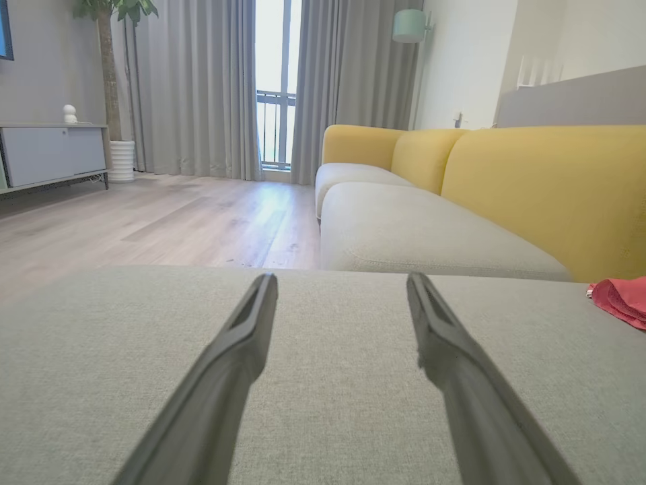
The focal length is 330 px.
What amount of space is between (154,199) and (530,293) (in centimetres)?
258.6

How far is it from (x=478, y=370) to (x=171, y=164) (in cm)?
410.9

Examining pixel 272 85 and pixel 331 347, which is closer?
pixel 331 347

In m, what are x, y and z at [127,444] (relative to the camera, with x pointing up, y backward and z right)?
(-0.129, -0.205, -0.125)

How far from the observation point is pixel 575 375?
277 millimetres

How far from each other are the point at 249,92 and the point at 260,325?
12.679 ft

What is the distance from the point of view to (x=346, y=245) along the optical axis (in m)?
0.763

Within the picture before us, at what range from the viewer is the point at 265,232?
1929 mm

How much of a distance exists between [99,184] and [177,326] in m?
3.179

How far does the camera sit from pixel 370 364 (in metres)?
0.282

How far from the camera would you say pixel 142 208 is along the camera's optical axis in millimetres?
2233

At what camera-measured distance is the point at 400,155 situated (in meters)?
2.545

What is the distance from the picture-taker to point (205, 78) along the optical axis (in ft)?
11.387

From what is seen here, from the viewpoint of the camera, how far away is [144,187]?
114.49 inches

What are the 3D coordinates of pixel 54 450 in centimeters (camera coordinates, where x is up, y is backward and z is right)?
(-13.0, -19.8, -16.8)

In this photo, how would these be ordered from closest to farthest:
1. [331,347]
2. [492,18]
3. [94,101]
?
1. [331,347]
2. [492,18]
3. [94,101]

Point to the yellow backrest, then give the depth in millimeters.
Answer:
[595, 196], 721 millimeters

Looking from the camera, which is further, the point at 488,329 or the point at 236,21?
the point at 236,21
